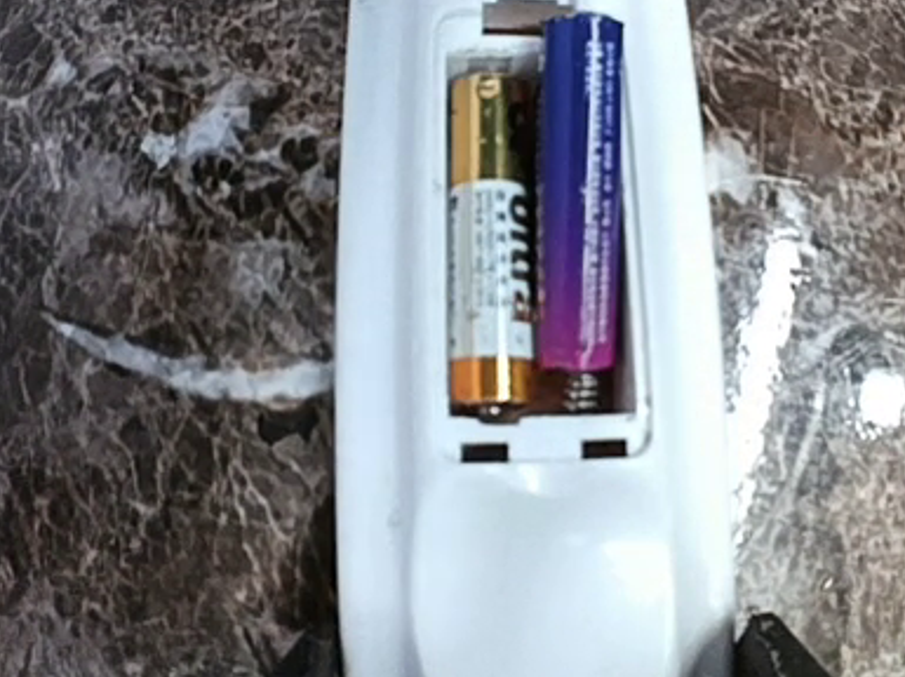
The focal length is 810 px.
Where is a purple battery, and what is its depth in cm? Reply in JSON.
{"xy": [579, 170], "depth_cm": 9.7}
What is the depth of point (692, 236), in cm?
10.1
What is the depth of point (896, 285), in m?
0.122
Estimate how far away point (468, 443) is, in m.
0.088
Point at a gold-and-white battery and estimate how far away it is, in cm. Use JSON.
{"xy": [490, 266], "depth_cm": 9.6}
